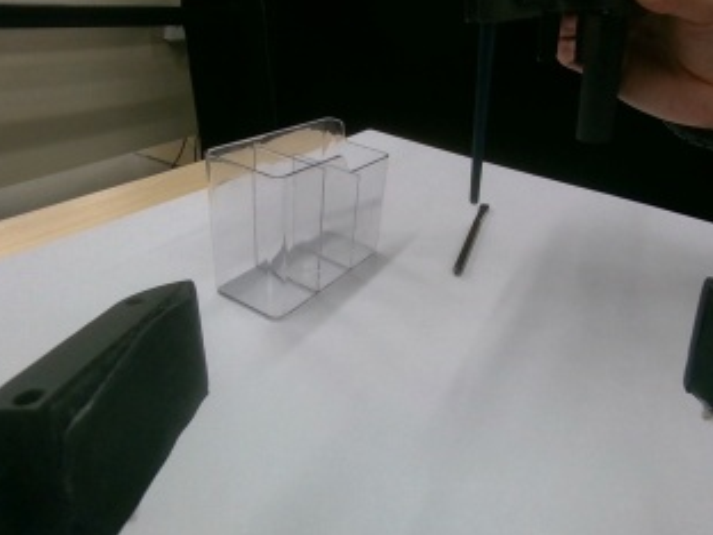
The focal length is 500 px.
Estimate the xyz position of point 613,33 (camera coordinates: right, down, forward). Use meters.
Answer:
(0.153, -0.140, 0.282)

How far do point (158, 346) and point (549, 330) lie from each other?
31.8 centimetres

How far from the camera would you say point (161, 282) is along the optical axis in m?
0.357

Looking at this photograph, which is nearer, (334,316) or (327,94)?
(334,316)

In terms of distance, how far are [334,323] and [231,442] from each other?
108 mm

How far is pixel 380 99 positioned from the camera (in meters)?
1.198

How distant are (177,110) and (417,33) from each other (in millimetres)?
1099

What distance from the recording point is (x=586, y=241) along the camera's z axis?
47.2 cm

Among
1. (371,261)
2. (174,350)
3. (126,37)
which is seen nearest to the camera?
(174,350)

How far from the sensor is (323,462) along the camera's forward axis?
0.787ft

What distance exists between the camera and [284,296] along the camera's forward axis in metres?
0.326

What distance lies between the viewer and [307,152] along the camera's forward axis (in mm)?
379

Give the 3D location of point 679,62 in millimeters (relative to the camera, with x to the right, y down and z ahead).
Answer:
(200, -127, 289)

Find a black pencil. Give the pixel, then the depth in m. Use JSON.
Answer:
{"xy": [469, 238], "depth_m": 0.443}

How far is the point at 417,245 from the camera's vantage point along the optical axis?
43.5 centimetres

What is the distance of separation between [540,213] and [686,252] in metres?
0.147

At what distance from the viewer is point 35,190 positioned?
4.946ft

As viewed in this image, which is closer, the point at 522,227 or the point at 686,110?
the point at 686,110
